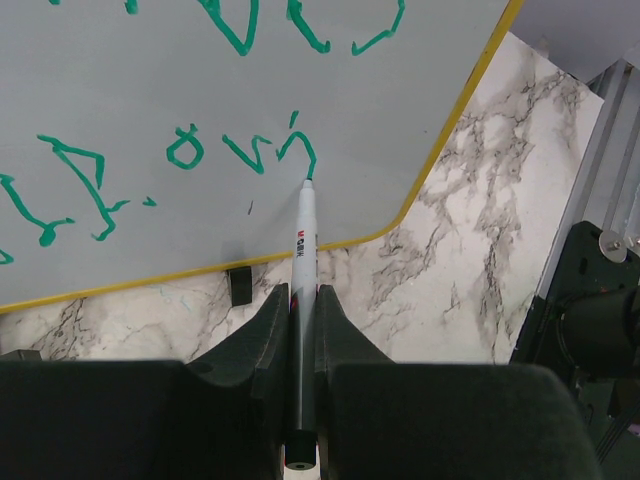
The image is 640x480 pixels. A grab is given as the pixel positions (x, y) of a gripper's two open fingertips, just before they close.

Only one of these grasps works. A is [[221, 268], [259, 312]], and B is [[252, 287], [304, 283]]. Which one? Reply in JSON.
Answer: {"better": "A", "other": "finger_hits_object"}

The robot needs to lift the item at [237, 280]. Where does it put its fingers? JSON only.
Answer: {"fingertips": [[212, 291], [266, 287]]}

